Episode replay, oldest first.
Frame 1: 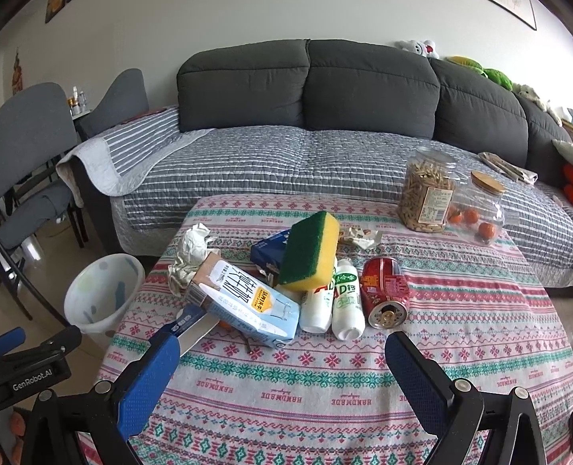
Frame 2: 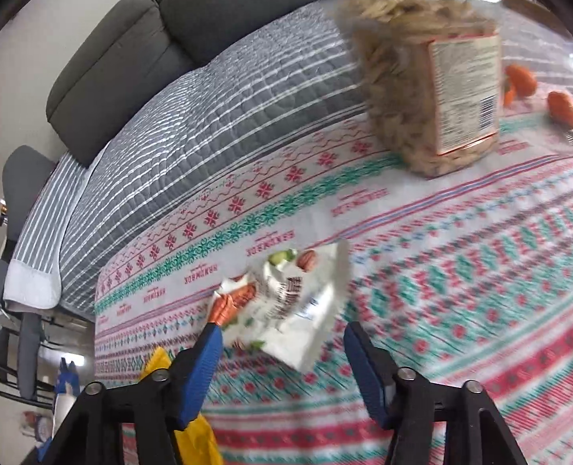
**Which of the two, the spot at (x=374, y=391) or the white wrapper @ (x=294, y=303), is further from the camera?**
white wrapper @ (x=294, y=303)

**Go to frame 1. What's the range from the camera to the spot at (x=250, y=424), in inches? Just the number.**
7.0

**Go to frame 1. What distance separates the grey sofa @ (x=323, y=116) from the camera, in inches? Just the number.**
35.4

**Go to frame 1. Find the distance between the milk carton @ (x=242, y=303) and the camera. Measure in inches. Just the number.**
9.1

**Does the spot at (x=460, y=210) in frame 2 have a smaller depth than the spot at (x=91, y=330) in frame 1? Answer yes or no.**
Yes

